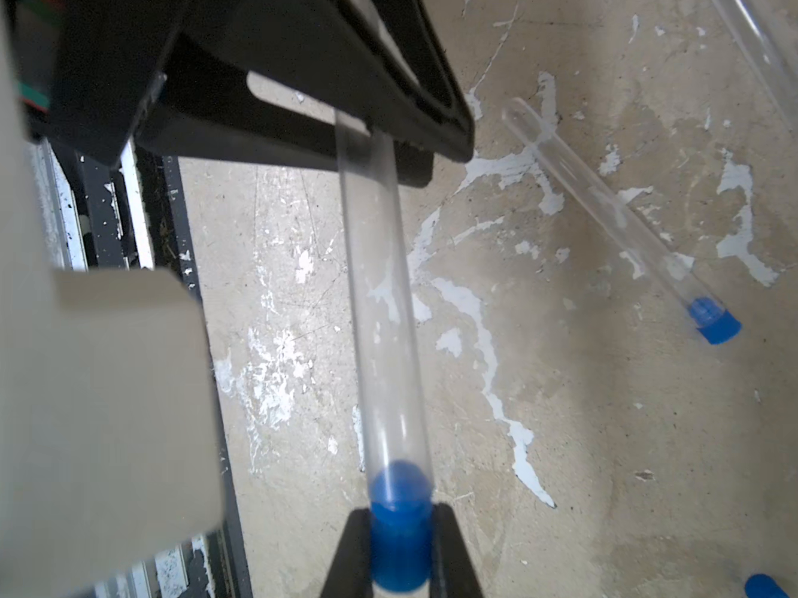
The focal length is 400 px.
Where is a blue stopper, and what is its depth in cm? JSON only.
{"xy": [769, 597], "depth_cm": 21.3}
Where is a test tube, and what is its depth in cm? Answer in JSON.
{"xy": [625, 228], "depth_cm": 21.9}
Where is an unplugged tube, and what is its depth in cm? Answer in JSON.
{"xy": [781, 71], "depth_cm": 20.1}
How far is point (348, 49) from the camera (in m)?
0.075
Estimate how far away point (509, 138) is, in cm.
22.5
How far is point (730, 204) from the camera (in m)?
0.212
